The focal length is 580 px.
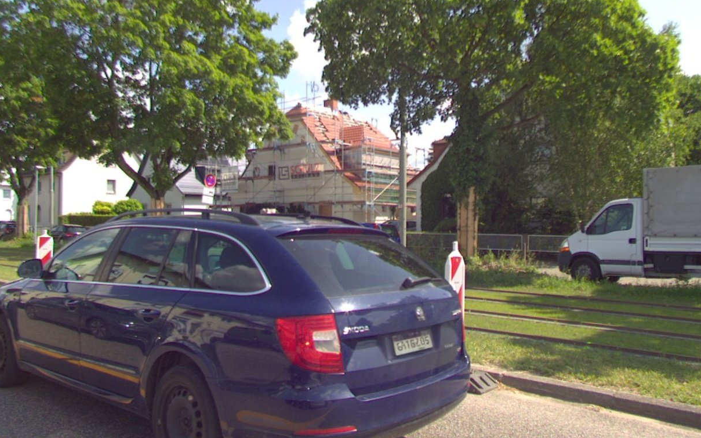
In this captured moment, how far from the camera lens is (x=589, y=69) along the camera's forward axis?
48.7 ft

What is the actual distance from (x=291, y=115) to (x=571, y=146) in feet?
81.4

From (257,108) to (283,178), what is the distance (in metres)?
12.9

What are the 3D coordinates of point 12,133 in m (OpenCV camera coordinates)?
(-21.77, -5.35, 36.83)

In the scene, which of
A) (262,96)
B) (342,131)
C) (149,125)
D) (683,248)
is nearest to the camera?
(683,248)

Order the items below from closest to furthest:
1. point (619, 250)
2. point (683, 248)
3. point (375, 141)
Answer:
point (683, 248) → point (619, 250) → point (375, 141)

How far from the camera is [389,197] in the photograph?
133 ft

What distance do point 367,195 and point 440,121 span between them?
17147 millimetres

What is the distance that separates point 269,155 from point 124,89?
43.2 feet

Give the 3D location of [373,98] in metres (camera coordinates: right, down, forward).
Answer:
(0.79, -3.98, 19.65)

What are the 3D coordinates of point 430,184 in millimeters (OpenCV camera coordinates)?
(4609, -1972, 33427)

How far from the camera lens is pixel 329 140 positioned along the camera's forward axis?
4108 centimetres

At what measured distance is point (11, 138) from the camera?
35.5 m

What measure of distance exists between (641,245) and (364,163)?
26.1 metres

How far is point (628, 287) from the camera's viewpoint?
13.7m

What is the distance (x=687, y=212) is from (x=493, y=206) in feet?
41.4

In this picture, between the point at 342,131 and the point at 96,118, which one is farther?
the point at 342,131

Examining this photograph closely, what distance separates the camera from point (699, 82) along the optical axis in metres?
38.6

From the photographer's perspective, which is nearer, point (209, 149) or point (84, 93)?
point (84, 93)

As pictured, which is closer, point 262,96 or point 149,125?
point 149,125

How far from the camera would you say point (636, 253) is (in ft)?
45.1

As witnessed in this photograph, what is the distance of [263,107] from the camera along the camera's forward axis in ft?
83.7

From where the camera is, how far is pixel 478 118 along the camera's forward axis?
55.2ft
